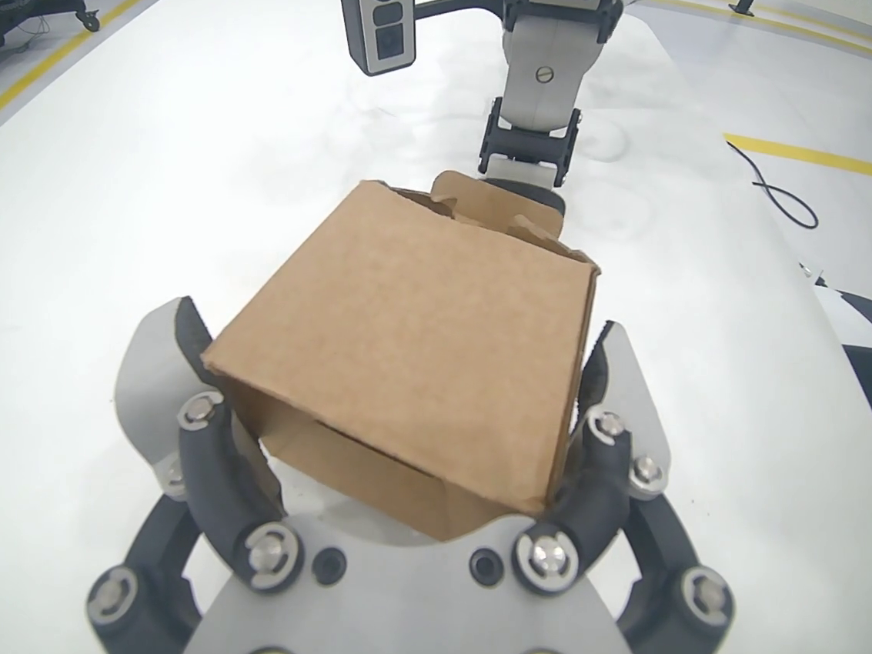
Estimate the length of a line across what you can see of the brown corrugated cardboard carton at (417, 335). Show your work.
Physical size ≈ 8.8 cm
Edge pixels: (280, 268), (570, 411)
Apparent size = √((570 - 280)² + (411 - 268)²) = 323 px
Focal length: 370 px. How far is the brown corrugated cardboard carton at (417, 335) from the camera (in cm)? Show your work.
Distance = focal length · physical size / apparent size = 370 · 8.8 / 323 = 10.1 cm
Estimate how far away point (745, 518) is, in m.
0.149
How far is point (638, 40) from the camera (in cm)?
42.5
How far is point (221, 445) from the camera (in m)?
0.077
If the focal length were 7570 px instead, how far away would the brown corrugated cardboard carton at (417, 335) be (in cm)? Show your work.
Distance = focal length · physical size / apparent size = 7570 · 8.8 / 323 = 206.2 cm
